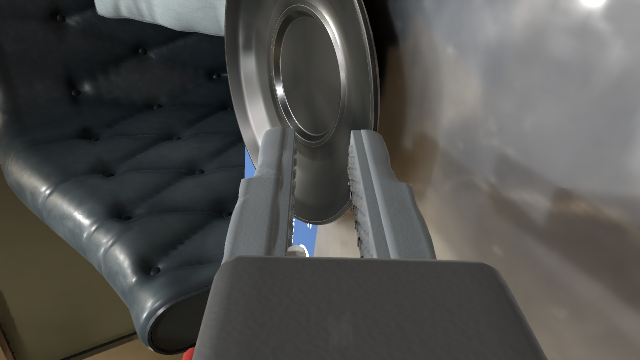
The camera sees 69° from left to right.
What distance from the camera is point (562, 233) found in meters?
0.151

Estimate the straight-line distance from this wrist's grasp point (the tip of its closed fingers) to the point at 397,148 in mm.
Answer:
55

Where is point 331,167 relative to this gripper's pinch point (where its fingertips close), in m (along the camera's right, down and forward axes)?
(0.005, 0.004, 0.079)

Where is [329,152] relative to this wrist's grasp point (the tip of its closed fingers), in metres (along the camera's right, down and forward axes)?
(0.004, -0.004, 0.079)

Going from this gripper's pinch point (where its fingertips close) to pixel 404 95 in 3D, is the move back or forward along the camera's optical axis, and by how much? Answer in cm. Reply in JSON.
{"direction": "forward", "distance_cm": 3.1}

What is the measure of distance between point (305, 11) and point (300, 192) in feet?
0.325

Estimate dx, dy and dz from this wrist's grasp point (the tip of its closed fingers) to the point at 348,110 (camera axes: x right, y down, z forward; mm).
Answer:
(13, -22, 55)

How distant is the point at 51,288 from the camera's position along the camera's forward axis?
5.536ft

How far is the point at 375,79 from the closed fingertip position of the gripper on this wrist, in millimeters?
37

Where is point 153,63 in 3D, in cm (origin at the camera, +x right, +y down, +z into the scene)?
(-39.8, -27.9, 112.3)

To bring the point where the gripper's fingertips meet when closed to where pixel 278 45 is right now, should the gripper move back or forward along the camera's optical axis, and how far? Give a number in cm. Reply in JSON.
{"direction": "forward", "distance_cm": 10.2}

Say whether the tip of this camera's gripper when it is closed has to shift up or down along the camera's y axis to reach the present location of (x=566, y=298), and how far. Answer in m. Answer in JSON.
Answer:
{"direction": "down", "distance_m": 0.050}

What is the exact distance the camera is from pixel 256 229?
0.355ft

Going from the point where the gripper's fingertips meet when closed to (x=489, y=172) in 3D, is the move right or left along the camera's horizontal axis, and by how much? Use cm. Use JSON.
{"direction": "right", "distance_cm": 6.1}

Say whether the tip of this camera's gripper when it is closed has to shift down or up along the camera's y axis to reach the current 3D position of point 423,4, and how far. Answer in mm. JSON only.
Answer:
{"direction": "up", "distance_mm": 56}

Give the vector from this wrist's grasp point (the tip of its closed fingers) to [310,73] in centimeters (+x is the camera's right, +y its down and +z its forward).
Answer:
(-0.6, -4.6, 8.2)

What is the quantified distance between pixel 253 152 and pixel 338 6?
0.125 metres

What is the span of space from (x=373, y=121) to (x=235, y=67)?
0.148 meters

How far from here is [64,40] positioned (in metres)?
1.041

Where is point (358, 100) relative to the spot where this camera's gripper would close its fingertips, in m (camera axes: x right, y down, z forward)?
(0.017, -0.025, 0.045)
